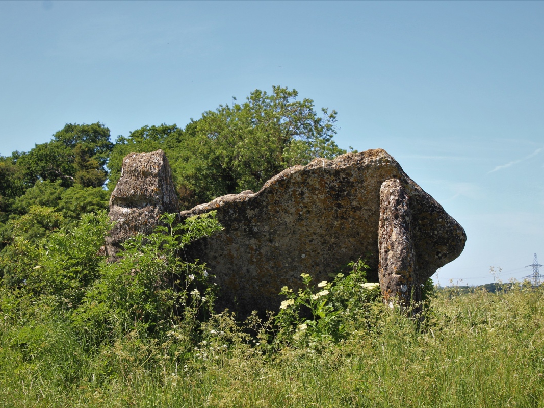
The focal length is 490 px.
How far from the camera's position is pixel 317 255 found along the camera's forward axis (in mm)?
7435

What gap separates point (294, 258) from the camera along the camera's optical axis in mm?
7458

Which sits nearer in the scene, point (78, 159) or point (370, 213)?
point (370, 213)

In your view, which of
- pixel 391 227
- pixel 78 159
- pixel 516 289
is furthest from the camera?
pixel 78 159

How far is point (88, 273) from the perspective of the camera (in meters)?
6.73

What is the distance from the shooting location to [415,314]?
5930mm

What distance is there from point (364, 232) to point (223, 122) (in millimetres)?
22583

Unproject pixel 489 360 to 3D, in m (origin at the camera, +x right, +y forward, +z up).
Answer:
(1.93, 4.39, -1.39)

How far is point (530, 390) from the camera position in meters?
3.99

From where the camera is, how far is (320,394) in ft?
13.0

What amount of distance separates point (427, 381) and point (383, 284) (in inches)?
107

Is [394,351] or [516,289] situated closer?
[394,351]

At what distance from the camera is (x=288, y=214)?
24.2ft

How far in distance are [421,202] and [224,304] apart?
3.32 metres

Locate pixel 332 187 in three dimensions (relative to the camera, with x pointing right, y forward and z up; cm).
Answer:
(88, 726, 24)

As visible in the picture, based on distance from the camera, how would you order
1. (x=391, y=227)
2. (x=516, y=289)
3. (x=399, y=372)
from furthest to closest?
(x=516, y=289), (x=391, y=227), (x=399, y=372)

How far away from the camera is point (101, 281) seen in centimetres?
623

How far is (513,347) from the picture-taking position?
187 inches

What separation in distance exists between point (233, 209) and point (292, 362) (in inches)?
128

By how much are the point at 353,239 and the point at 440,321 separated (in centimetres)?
212

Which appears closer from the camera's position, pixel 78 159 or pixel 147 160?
pixel 147 160

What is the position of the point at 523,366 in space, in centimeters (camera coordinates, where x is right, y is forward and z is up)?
(221, 436, -143)

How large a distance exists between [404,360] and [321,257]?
344 centimetres
